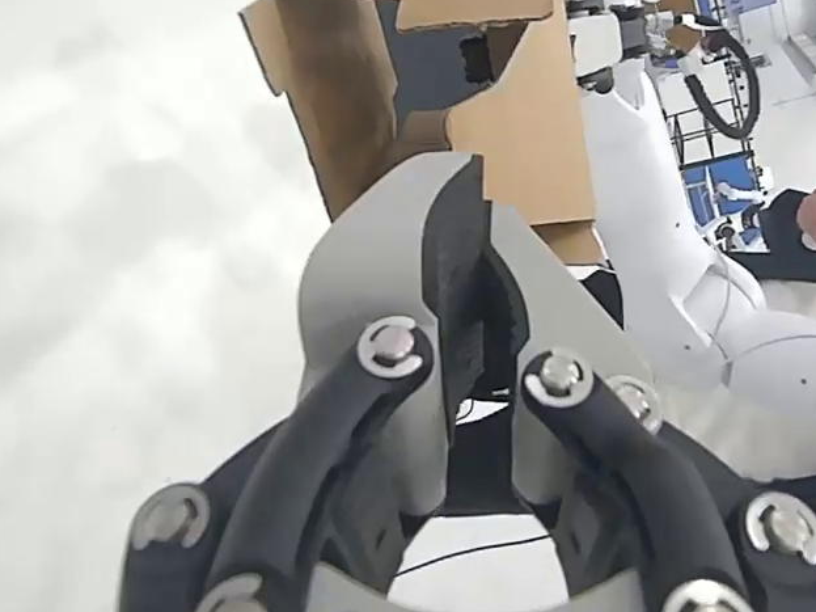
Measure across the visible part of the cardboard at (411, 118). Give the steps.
True size ~ 7.8 cm
Edge pixels: (301, 134), (578, 94)
Size in pixels = sqrt((578 - 301)**2 + (134 - 94)**2) = 280 px
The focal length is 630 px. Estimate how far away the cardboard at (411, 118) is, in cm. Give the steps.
Distance = focal length * true size / size in pixels = 630 * 7.8 / 280 = 17.6 cm
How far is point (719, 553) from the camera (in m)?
0.065
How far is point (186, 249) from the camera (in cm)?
45.8
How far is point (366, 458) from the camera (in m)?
0.077
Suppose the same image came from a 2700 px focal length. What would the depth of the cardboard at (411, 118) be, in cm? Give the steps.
Distance = focal length * true size / size in pixels = 2700 * 7.8 / 280 = 75.2 cm
